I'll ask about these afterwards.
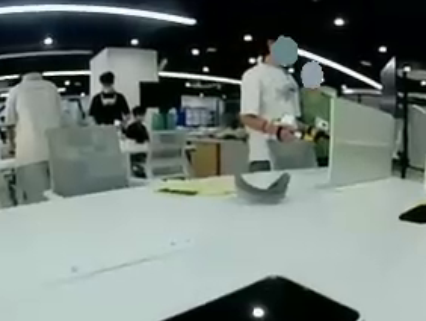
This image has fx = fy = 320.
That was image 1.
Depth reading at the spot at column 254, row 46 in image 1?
Approx. 6.18 m
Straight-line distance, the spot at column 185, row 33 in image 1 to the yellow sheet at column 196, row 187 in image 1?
Approx. 5.32 m
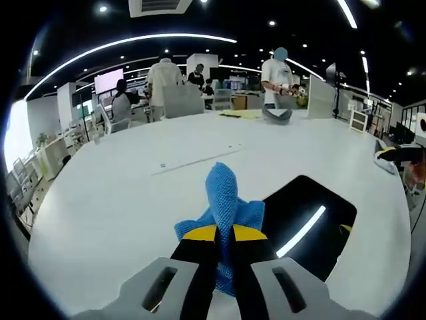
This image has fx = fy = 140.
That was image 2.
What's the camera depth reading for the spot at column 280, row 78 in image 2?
Approx. 1.30 m
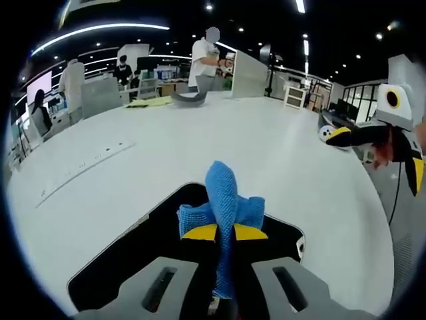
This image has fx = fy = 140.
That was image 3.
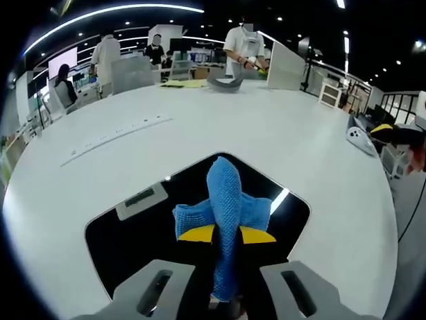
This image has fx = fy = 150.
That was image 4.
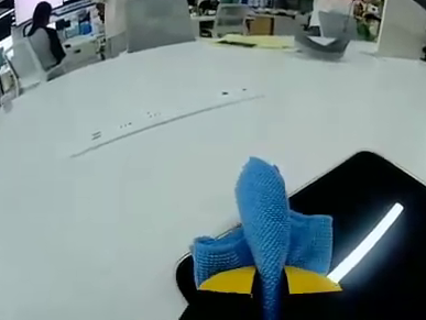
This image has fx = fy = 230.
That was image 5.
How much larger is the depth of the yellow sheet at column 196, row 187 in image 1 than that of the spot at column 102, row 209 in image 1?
Approx. 0.27 m
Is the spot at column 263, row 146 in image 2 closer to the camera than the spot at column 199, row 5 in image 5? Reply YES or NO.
YES
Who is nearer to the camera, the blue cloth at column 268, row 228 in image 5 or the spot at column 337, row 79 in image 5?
The blue cloth at column 268, row 228 in image 5
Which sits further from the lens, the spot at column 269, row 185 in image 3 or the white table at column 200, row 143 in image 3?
The white table at column 200, row 143 in image 3
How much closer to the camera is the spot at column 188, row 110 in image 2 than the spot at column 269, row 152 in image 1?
0.30 m
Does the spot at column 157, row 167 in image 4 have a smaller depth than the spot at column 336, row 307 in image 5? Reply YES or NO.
NO
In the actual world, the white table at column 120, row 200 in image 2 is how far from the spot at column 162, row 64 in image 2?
Approx. 2.06 m
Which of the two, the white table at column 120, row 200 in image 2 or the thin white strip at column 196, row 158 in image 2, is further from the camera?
The thin white strip
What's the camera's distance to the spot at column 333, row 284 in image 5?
Approx. 0.08 m
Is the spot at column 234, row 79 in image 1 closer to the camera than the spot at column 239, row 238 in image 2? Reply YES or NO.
NO
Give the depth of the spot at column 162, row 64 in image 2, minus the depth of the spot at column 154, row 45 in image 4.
-1.49 m
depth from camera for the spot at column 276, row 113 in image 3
Approx. 0.68 m
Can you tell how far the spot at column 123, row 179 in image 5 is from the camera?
Approx. 0.21 m
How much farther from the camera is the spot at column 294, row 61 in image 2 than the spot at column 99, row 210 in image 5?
4.00 m
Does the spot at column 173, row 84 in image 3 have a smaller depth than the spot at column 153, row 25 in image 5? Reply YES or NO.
NO
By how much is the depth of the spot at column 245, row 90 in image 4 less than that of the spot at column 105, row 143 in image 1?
1.08 m
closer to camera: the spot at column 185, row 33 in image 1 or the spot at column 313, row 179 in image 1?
The spot at column 313, row 179 in image 1
